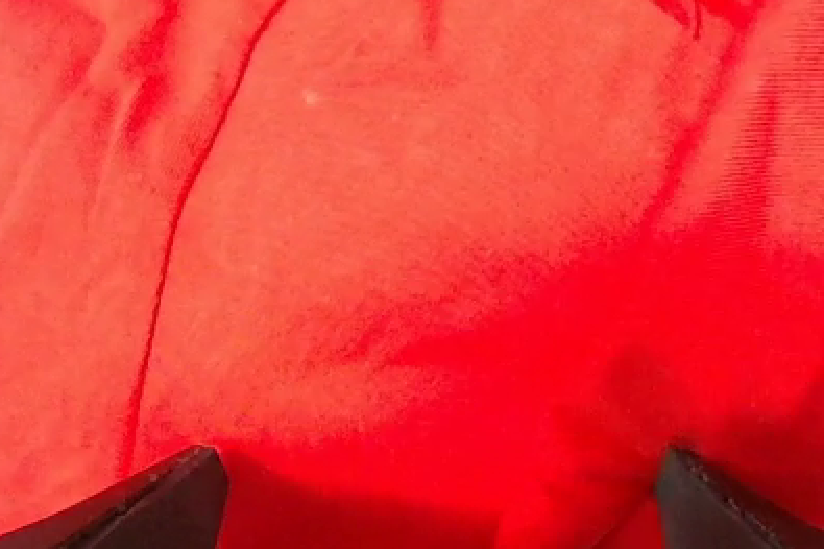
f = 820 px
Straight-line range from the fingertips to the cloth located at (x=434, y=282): 3.5 cm.
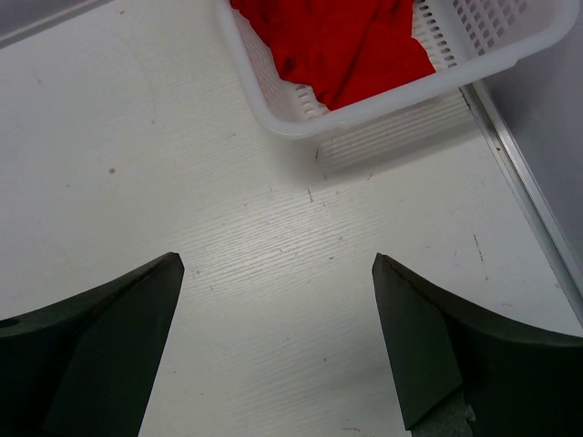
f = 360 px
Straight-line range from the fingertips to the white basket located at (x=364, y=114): 17.1 cm.
